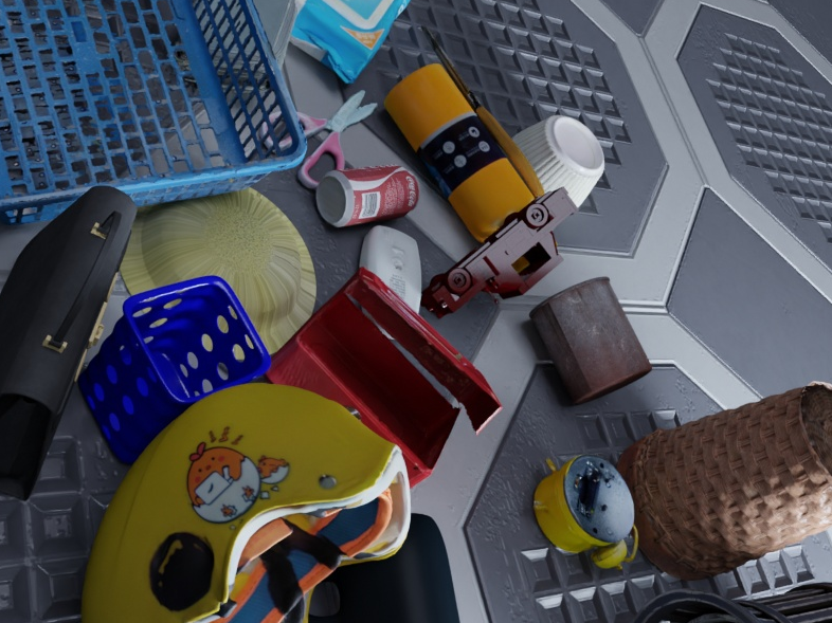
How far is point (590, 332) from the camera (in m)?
0.951
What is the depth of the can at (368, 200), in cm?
93.8
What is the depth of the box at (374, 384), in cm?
80.2
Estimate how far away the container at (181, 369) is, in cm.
69.1
